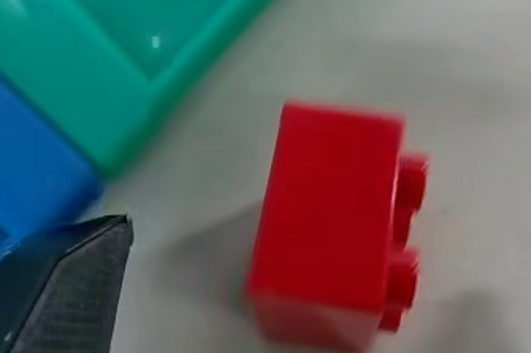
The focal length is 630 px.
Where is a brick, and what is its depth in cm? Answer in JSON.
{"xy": [330, 225], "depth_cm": 9.3}
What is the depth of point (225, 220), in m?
0.12
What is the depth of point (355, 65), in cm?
13.1
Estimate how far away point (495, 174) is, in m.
0.12
